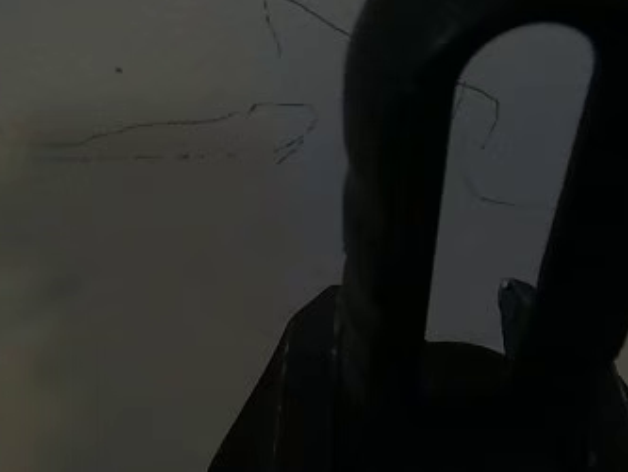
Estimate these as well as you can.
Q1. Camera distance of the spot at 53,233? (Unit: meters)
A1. 0.217

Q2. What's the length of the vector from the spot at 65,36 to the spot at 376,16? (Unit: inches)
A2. 5.2

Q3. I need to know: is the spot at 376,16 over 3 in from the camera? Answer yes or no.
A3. No.

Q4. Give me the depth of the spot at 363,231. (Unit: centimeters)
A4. 6.3

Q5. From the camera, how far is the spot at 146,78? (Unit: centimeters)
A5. 18.5

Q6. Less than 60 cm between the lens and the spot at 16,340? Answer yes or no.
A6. Yes.

